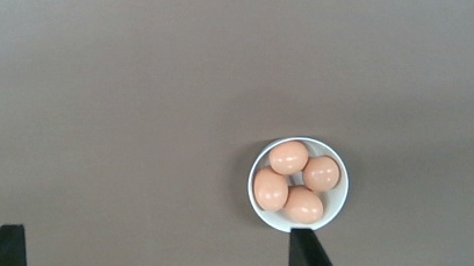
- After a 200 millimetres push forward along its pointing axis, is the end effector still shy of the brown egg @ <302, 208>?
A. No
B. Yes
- B.
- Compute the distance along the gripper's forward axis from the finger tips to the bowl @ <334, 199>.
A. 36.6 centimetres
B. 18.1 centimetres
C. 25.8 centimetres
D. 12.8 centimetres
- A.
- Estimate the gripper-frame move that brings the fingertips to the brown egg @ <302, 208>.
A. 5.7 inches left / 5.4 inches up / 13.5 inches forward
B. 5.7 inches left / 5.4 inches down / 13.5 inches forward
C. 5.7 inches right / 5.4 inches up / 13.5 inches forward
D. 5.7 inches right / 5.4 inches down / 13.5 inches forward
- D.
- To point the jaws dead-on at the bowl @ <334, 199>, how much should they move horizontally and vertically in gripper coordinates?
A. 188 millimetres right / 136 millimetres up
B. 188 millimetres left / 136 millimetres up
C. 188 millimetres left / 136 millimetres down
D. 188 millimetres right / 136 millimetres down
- D.
